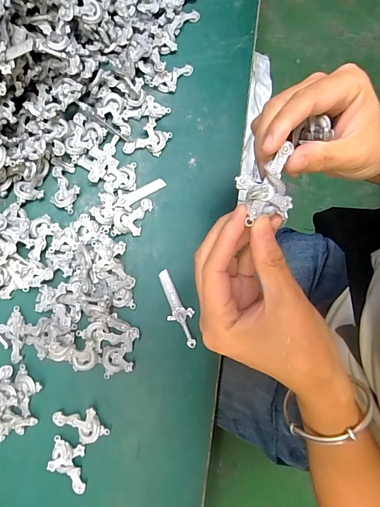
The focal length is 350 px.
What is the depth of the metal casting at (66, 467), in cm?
31.7
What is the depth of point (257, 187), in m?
0.198
